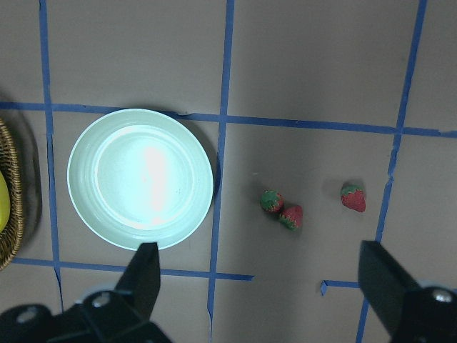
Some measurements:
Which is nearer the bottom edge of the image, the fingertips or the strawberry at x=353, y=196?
the fingertips

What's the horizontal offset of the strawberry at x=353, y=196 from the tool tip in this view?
right 13.9 cm

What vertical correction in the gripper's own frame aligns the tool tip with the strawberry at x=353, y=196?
down 5.5 cm

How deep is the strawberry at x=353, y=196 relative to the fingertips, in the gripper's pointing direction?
28.1 cm

